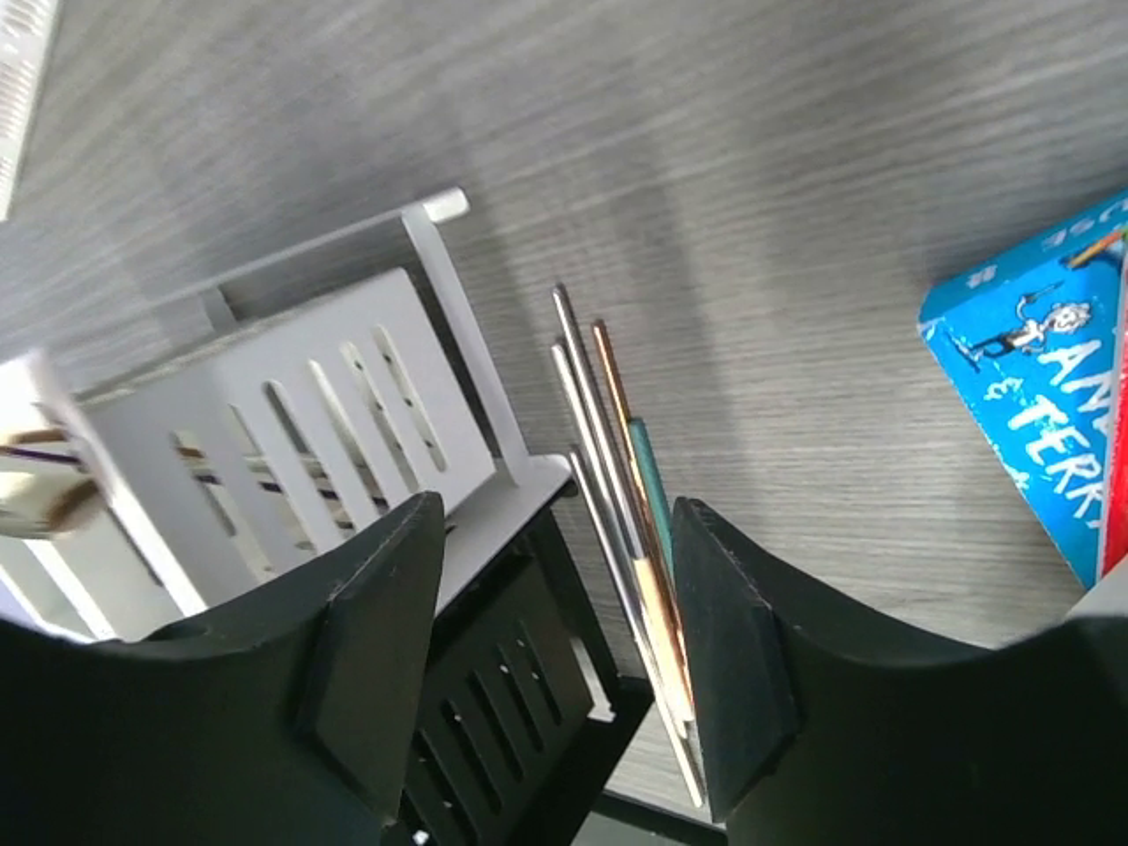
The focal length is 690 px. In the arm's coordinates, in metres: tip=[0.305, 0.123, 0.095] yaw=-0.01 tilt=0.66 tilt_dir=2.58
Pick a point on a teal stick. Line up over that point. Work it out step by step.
Teal stick: at (640, 439)
Spot straight below the gripper: (704, 368)
Error right in the picture: about -0.019 m
Error up in the picture: about -0.031 m
Picture right, in the arm's axes = (cos(yaw), sin(yaw)) = (cos(-0.01), sin(-0.01)) = (1.000, -0.010)
Picture up, in the arm's axes = (-sin(yaw), cos(yaw)) = (0.010, 1.000)
Move = error right * picture right + error up * picture up = -0.019 * (1.000, -0.010) + (-0.031) * (0.010, 1.000) = (-0.019, -0.031) m
New position = tip + move = (0.305, 0.123) + (-0.019, -0.031) = (0.286, 0.092) m
Distance to move = sqrt((-0.019)^2 + (-0.031)^2) = 0.036 m
Lined up before moving (within 0.02 m)? 0.036 >= 0.02, so no
